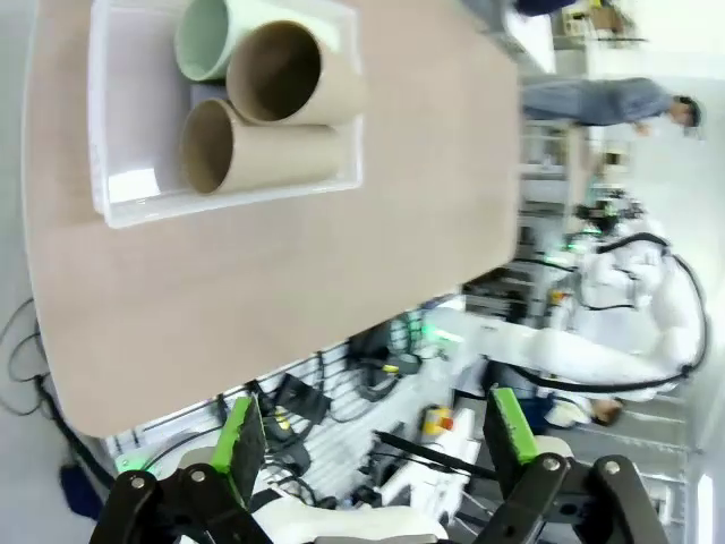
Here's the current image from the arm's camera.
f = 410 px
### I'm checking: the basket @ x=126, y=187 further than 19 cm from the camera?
Yes

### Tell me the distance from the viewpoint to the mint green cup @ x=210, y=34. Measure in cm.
Maybe 32.3 cm.

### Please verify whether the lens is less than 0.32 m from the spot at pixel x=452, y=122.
No

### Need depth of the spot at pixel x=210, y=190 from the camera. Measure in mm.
About 346 mm from the camera.

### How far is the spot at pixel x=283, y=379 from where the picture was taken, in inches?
Estimated at 27.3 in.

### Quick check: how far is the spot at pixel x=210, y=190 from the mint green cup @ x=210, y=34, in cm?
Roughly 15.4 cm in a straight line.

